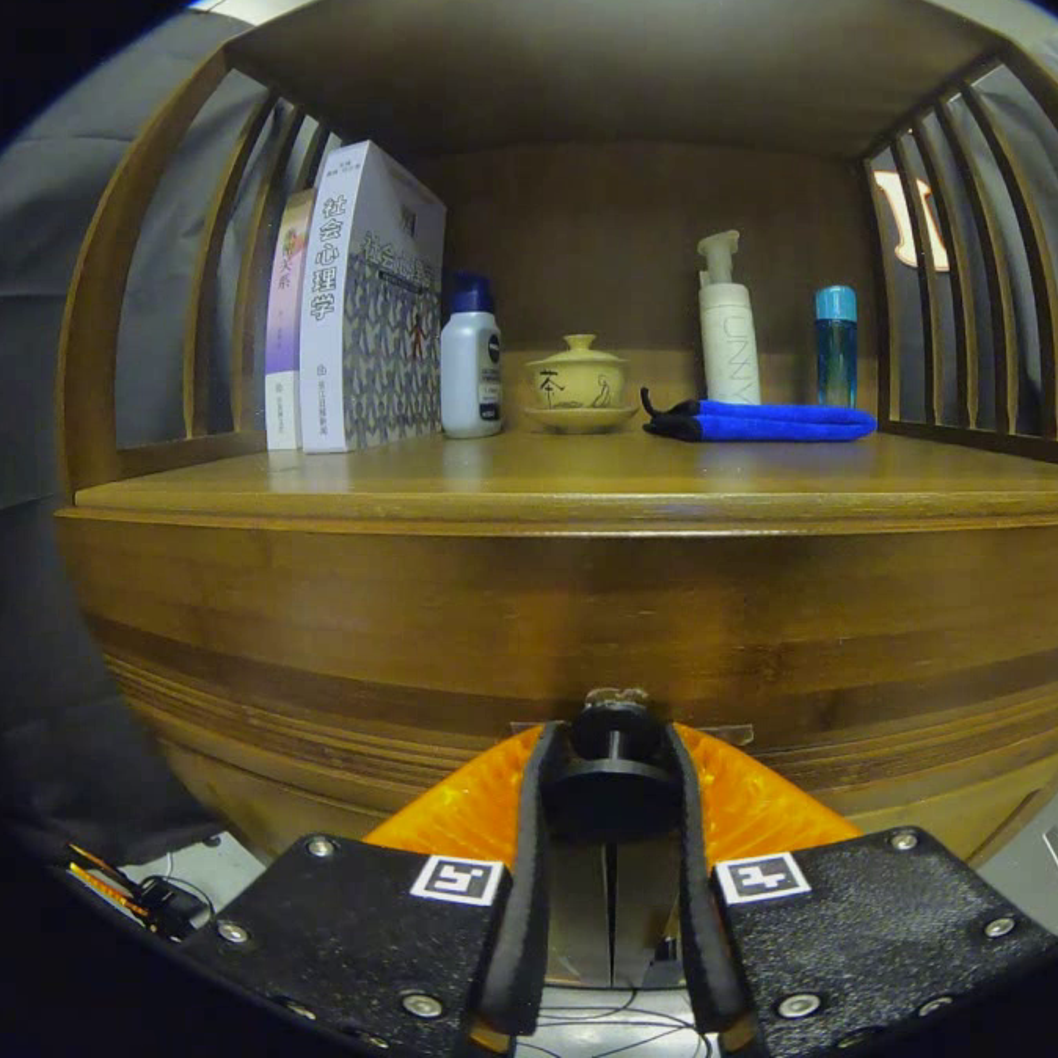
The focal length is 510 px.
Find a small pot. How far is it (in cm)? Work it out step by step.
Pixel: (575, 377)
Edge pixels: (531, 373), (627, 370)
Apparent size = sqrt((627 - 531)^2 + (373 - 370)^2) = 96 px
Real size: about 6.8 cm
Distance = focal length * real size / apparent size = 510 * 6.8 / 96 = 36.1 cm
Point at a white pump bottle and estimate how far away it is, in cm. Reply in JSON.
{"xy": [722, 299], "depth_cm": 36.9}
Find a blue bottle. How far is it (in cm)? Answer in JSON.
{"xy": [834, 299], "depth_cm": 34.8}
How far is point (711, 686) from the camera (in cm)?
14.1
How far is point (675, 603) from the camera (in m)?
0.136
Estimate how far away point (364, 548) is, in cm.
13.7
